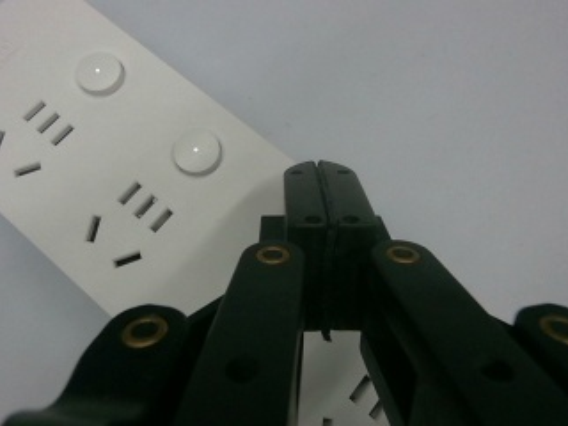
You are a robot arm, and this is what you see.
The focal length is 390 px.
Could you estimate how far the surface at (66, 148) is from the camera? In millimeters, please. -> 119 mm
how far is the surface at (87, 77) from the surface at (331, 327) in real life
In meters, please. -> 0.108 m
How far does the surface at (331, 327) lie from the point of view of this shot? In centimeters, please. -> 8.7 cm
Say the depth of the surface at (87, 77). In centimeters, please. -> 12.4 cm
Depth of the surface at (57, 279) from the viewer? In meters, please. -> 0.138 m
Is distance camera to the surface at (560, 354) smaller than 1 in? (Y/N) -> N
